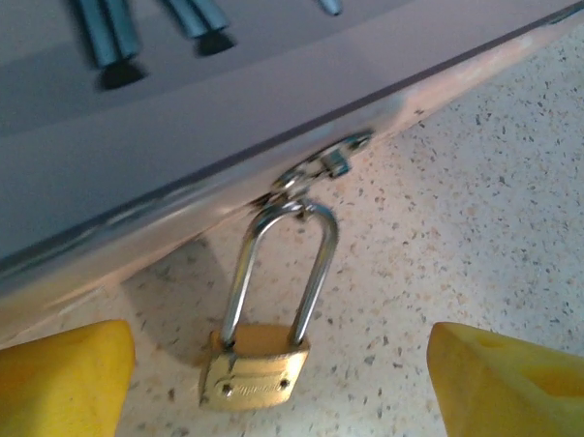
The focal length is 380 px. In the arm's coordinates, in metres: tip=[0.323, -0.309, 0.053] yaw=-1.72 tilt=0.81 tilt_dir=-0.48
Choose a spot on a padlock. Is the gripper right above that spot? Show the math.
Padlock: at (256, 362)
Going straight down, the gripper lands at: (260, 338)
Offset right in the image: about -0.001 m
Offset up in the image: about -0.005 m
Image right, in the arm's axes = (cos(yaw), sin(yaw)) = (cos(-1.72), sin(-1.72)) = (-0.149, -0.989)
Image up, in the arm's axes = (-sin(yaw), cos(yaw)) = (0.989, -0.149)
Move = offset right * image right + offset up * image up = -0.001 * (-0.149, -0.989) + (-0.005) * (0.989, -0.149) = (-0.005, 0.002) m
Goal = tip + move = (0.323, -0.309) + (-0.005, 0.002) = (0.318, -0.307) m
Distance to move = sqrt((-0.005)^2 + 0.002^2) = 0.005 m
Lined up (within 0.02 m)? 0.005 < 0.02, so yes
